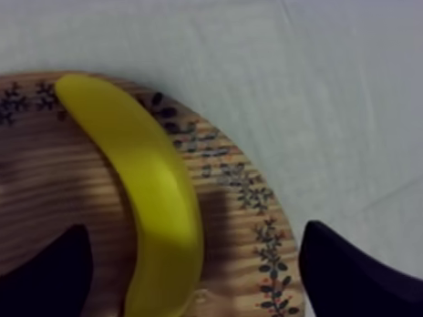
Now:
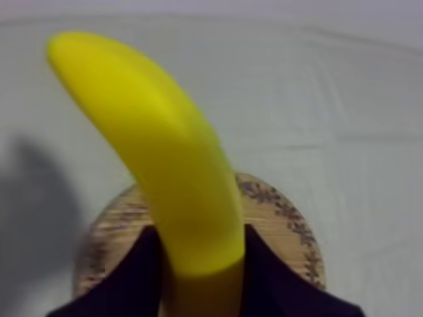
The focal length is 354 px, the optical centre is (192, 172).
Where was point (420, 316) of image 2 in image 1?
out of view
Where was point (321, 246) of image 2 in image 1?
[278, 194]
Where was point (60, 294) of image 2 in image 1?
out of view
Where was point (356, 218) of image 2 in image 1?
[346, 126]
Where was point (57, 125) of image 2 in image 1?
out of view
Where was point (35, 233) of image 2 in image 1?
out of view
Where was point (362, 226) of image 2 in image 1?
[358, 141]
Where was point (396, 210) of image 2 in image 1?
[412, 107]
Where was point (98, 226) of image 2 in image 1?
out of view
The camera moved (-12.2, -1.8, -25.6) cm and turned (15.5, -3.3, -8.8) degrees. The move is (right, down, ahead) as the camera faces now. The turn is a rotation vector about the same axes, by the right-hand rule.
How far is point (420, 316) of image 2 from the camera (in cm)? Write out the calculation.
Match in image 1: out of view, so can't triangulate
Estimated depth ≈ 48.4 cm
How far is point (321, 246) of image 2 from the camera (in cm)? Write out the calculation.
Match in image 1: (278, 194)
Lens distortion: too large to triangulate
Estimated depth ≈ 48.1 cm
